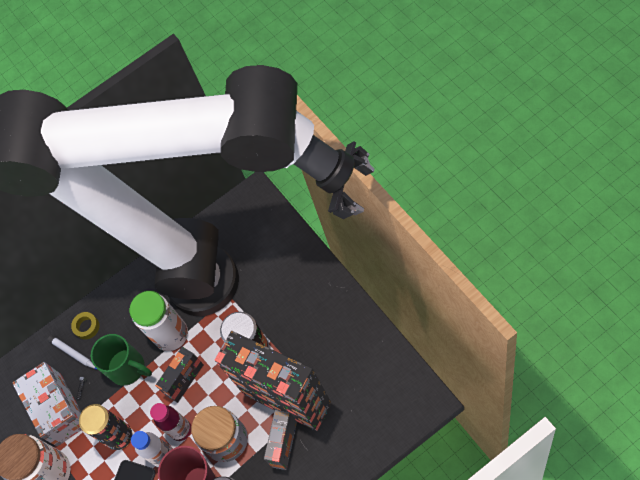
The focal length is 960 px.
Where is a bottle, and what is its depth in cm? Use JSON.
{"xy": [150, 446], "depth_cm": 165.4}
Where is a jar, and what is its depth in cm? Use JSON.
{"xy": [219, 433], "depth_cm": 165.5}
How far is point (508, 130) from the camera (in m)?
2.844
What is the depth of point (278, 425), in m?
1.671
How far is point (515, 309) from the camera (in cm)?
261.3
